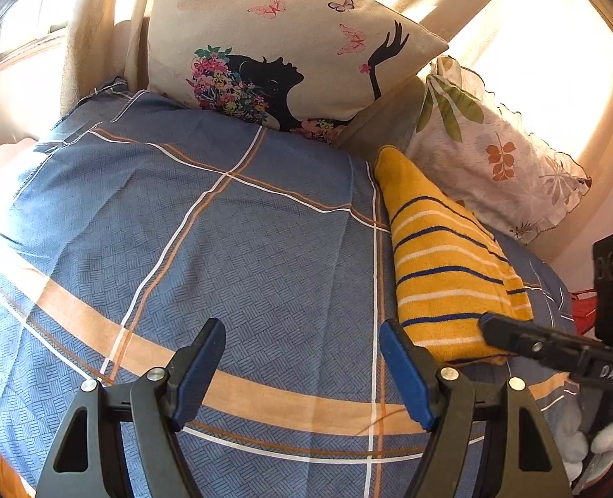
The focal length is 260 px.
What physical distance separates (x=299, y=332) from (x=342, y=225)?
5.02 inches

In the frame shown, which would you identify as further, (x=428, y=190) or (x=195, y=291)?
(x=428, y=190)

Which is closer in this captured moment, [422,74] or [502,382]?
[502,382]

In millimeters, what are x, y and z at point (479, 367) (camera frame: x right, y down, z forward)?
(186, 126, 204)

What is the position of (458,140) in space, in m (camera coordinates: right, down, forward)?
(0.244, -0.175, 0.328)

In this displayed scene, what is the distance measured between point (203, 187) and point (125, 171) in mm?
95

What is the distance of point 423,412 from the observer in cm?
6.0

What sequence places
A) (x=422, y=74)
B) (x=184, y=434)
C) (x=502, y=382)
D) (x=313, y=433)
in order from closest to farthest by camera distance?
(x=184, y=434), (x=313, y=433), (x=502, y=382), (x=422, y=74)

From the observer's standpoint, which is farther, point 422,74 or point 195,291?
point 422,74

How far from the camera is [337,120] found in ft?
1.14

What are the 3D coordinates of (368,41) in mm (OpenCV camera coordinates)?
(70, -234, 209)

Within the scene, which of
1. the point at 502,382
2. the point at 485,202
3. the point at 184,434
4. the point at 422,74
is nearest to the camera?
the point at 184,434

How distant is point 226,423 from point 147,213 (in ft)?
0.61

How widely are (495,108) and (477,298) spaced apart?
1.094ft

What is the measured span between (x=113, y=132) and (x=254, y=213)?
0.769 ft

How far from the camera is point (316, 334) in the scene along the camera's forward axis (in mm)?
180

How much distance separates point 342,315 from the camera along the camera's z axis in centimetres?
19.8

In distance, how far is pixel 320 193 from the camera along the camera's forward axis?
0.29 m

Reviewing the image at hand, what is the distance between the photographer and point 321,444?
0.413 ft

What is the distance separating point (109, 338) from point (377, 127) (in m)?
0.47

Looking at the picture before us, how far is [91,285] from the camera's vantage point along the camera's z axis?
0.14m

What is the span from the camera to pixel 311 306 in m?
0.19

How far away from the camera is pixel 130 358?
0.399 ft
